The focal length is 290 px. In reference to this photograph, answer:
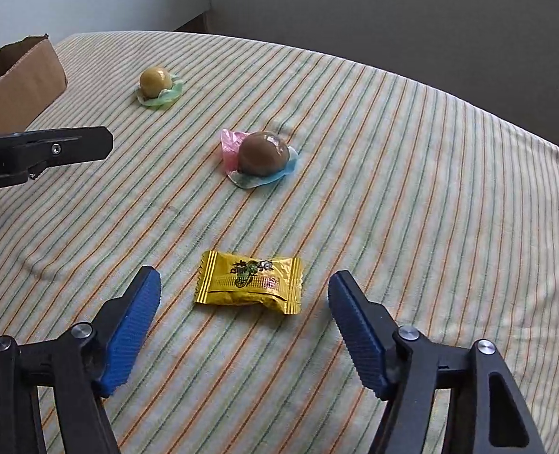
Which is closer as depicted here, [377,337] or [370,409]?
[377,337]

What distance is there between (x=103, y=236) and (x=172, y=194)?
46 mm

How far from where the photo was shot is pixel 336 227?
146mm

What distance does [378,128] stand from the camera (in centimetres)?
18.0

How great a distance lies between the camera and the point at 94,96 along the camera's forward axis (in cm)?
20.4

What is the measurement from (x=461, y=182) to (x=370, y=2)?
0.533 metres

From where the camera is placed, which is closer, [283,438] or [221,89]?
[283,438]

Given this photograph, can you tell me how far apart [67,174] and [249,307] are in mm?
154

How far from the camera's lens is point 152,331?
117mm

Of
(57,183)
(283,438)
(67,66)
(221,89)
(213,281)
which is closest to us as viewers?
(283,438)

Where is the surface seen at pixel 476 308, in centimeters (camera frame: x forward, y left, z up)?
(12.3, -10.2, -4.4)

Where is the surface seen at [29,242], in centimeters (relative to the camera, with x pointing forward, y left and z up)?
(13.3, 15.2, -1.4)

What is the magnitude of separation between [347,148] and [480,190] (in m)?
0.094

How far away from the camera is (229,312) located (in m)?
0.124

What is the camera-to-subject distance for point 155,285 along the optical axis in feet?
0.357

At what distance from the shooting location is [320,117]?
0.185m

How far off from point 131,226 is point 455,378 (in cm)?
15.9

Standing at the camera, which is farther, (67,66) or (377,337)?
(67,66)

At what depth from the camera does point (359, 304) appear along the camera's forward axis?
0.096 m

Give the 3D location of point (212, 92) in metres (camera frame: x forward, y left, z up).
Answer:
(0.198, 0.048, 0.100)

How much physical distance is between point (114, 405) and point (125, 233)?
90 mm

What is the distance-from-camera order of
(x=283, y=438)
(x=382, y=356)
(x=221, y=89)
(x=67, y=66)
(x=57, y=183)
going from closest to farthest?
(x=382, y=356) < (x=283, y=438) < (x=57, y=183) < (x=221, y=89) < (x=67, y=66)

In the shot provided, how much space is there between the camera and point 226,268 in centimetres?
13.1
